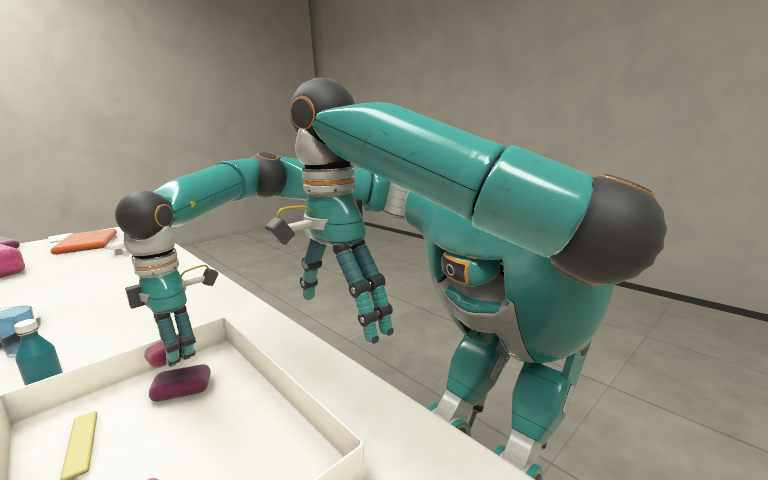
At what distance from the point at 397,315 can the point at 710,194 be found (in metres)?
2.135

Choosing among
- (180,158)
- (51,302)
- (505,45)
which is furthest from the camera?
(180,158)

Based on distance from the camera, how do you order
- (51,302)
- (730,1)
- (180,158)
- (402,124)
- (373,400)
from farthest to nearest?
(180,158) → (730,1) → (51,302) → (373,400) → (402,124)

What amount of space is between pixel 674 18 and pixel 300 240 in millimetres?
3667

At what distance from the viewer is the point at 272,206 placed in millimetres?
4981

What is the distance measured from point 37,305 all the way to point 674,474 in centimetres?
207.0

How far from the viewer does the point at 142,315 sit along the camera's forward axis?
93.7cm

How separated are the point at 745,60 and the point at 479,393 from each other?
2.573 m

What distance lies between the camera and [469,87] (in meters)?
3.482

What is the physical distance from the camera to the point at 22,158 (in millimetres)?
3304

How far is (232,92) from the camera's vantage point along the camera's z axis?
4.384m

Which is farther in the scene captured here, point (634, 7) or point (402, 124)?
point (634, 7)

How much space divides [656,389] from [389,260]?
2238 millimetres

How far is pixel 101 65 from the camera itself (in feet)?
11.647

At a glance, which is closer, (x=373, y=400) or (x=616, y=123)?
(x=373, y=400)

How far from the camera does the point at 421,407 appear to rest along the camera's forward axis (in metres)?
0.591

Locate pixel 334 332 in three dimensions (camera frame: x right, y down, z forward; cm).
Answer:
(-30.6, 57.1, 233.9)

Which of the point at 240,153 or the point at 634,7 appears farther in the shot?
the point at 240,153

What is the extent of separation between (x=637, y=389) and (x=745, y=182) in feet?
5.034

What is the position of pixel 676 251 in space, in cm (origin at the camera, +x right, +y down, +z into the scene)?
(200.8, 7.9, 260.0)

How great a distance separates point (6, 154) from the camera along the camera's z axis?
127.31 inches

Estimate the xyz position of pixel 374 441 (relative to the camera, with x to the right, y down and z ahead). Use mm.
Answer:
(-13, 282, 530)

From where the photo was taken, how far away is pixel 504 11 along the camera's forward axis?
121.81 inches
